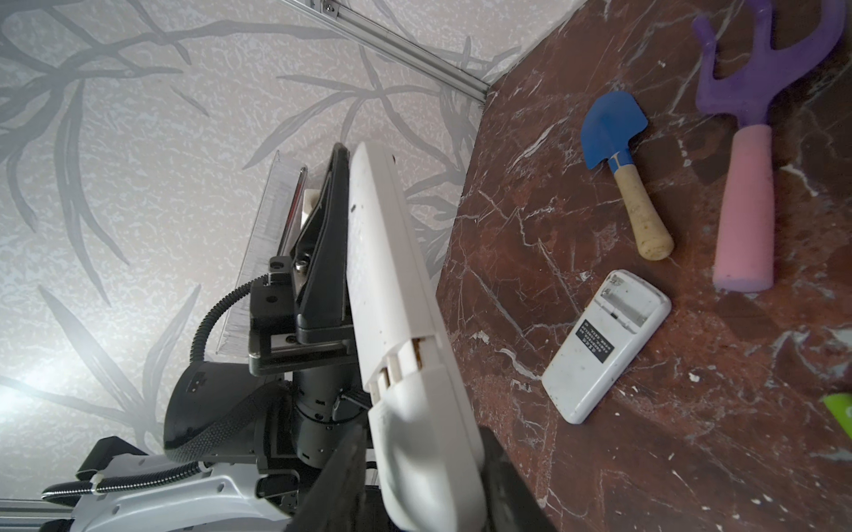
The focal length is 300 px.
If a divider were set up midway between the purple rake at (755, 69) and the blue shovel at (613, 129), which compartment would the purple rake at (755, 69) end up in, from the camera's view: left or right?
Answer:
right
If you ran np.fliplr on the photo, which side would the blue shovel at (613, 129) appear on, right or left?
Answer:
left
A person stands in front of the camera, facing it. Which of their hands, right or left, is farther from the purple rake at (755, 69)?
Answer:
right
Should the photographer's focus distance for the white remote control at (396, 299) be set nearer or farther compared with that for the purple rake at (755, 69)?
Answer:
nearer
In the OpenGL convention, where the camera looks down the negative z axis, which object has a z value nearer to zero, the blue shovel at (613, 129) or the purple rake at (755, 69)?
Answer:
the purple rake
